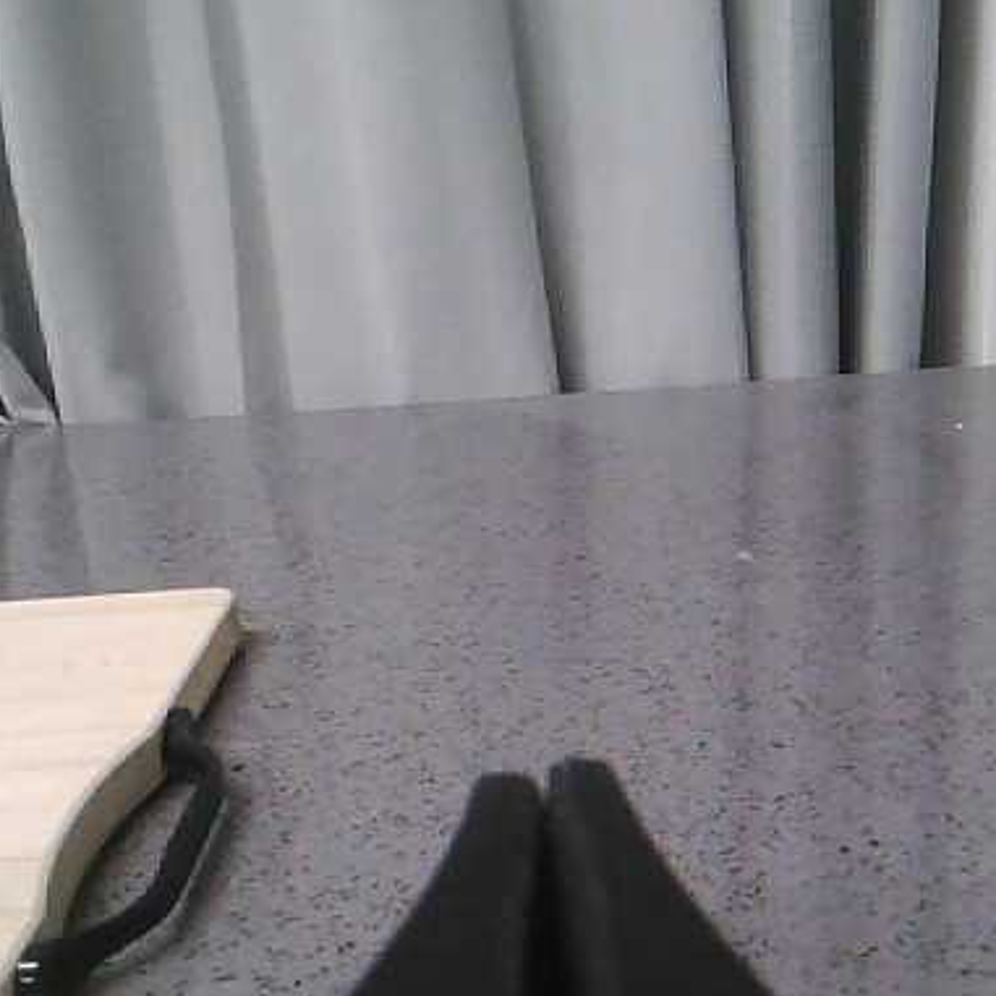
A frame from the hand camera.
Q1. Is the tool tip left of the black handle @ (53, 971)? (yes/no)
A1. no

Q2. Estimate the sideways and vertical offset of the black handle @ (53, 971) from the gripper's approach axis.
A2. 3.9 in to the left; 4.1 in down

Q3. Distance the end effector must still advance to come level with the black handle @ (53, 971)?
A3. 4.4 in

